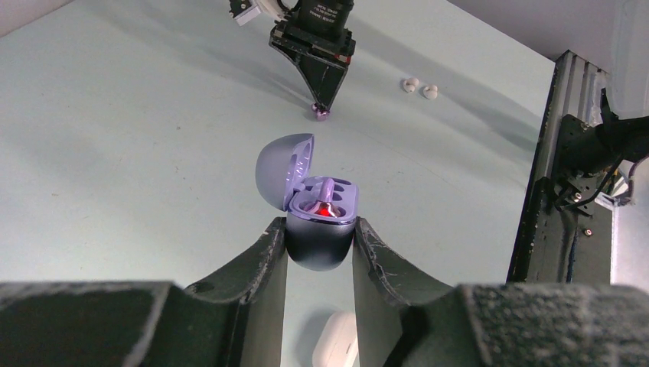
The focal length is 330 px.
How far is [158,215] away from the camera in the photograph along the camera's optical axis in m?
0.355

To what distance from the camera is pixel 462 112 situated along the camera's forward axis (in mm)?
542

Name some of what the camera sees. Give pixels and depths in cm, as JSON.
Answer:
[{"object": "case", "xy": [320, 230], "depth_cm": 12.0}]

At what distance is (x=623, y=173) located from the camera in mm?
557

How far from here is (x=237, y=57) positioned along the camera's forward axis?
1.583 ft

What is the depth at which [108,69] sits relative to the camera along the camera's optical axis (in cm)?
42.3

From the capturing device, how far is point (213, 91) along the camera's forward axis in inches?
17.56

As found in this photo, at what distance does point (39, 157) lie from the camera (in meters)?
0.354

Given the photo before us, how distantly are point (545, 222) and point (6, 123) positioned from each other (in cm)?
69.2

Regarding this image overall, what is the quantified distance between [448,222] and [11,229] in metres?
0.483

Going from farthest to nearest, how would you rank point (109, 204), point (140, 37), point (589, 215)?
point (589, 215), point (140, 37), point (109, 204)

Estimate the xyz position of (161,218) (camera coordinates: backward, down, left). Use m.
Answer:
(-0.354, 0.037, 0.179)

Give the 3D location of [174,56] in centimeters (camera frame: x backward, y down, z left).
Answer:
(-45.7, -17.7, 21.3)

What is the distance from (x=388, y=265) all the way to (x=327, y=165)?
0.350 meters

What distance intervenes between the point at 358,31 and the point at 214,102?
293 millimetres

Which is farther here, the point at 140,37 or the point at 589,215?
the point at 589,215

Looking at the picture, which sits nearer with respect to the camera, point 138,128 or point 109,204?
point 109,204

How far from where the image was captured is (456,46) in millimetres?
622
